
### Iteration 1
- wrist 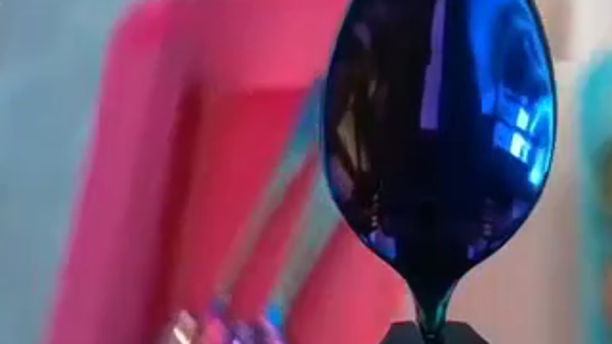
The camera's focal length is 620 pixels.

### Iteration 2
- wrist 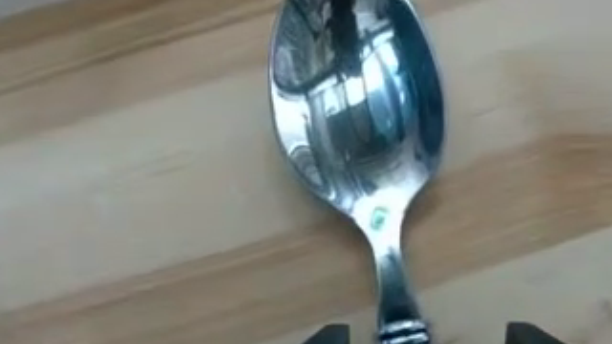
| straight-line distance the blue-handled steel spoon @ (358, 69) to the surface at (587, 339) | 7.1 cm. |

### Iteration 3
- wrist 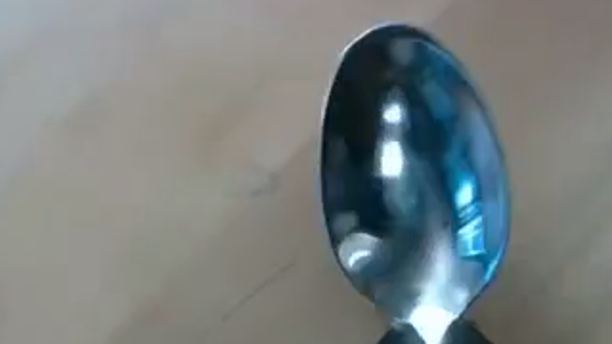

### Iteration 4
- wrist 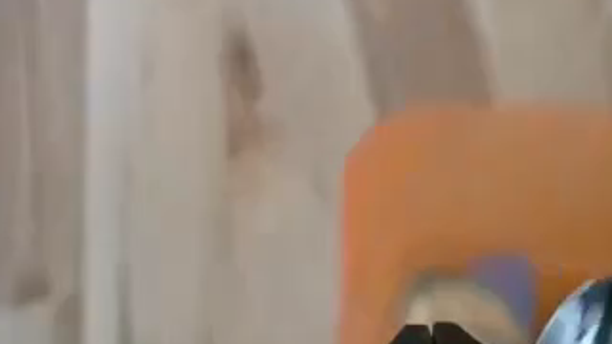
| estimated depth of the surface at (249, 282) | 17.8 cm. |
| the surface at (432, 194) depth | 18.5 cm. |
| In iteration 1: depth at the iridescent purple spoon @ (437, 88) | 9.5 cm. |
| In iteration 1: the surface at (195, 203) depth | 31.5 cm. |
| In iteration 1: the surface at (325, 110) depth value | 10.6 cm. |
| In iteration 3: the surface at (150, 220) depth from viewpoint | 13.4 cm. |
